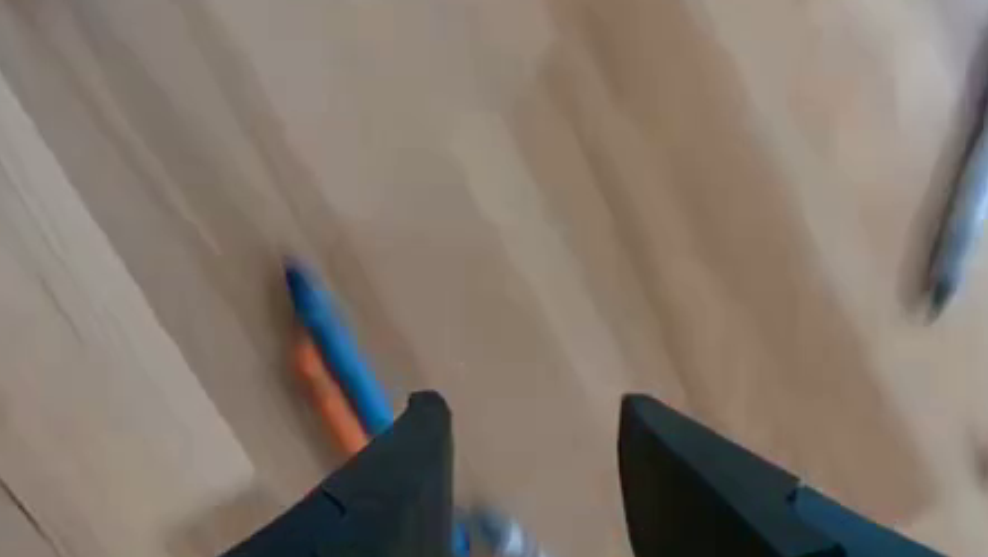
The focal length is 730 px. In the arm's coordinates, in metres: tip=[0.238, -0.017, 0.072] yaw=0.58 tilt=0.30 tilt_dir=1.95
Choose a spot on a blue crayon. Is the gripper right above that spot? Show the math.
Blue crayon: at (318, 318)
Spot straight below the gripper: (497, 344)
Error right in the image: about -0.048 m
Error up in the image: about 0.007 m
Image right, in the arm's axes = (cos(yaw), sin(yaw)) = (cos(0.58), sin(0.58)) = (0.836, 0.548)
Image up, in the arm's axes = (-sin(yaw), cos(yaw)) = (-0.548, 0.836)
Move = error right * image right + error up * image up = -0.048 * (0.836, 0.548) + 0.007 * (-0.548, 0.836) = (-0.044, -0.020) m
Target = tip + move = (0.238, -0.017) + (-0.044, -0.020) = (0.194, -0.037) m
Distance to move = sqrt((-0.044)^2 + (-0.020)^2) = 0.048 m
Lined up (within 0.02 m)? 0.048 >= 0.02, so no
